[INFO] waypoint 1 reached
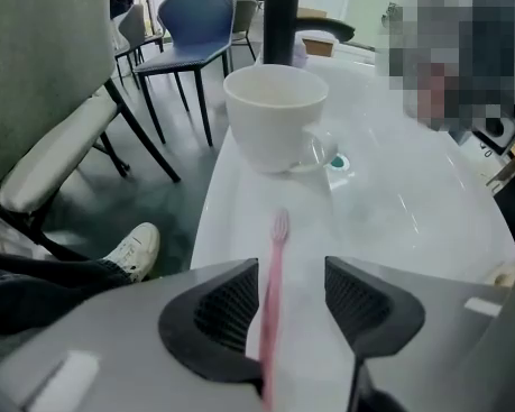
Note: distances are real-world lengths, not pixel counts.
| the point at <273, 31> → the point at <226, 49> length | 79.9 cm |
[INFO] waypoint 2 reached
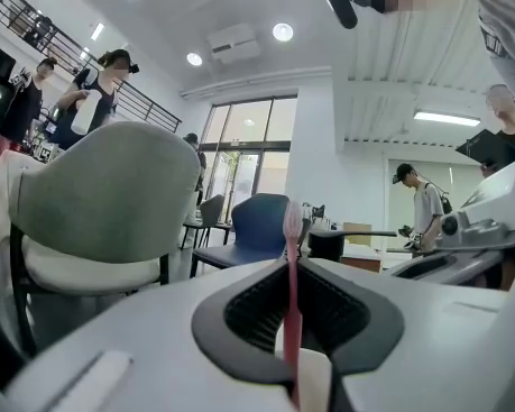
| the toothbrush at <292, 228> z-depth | 11.7 cm |
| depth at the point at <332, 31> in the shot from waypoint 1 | 13.2 cm |
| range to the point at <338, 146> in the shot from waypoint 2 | 337.4 cm |
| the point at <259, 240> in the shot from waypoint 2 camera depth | 112.7 cm |
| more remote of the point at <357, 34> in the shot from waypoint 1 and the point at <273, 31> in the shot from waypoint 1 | The point at <357, 34> in the shot from waypoint 1 |
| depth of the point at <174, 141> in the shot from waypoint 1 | 90.5 cm |
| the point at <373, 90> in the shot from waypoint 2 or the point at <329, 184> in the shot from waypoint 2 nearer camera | The point at <373, 90> in the shot from waypoint 2 |
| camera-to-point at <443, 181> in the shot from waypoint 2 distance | 258.6 cm |
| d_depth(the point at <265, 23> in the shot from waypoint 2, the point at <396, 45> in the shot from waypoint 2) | 185.1 cm |
